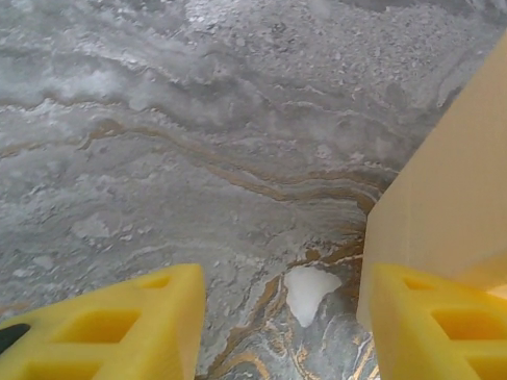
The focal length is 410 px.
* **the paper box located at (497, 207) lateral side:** right
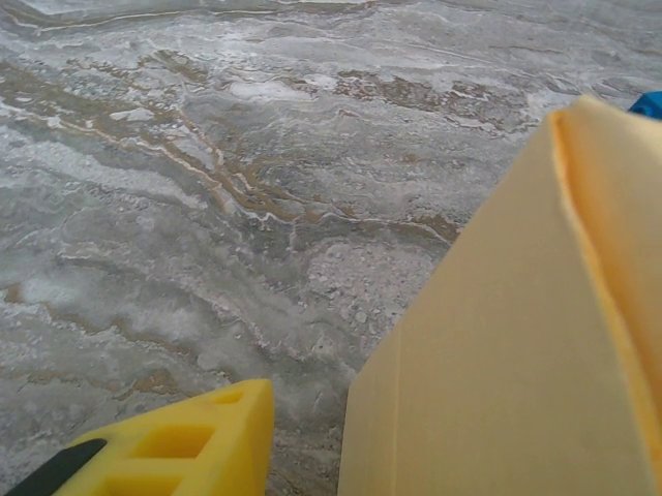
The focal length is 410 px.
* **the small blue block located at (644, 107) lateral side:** right
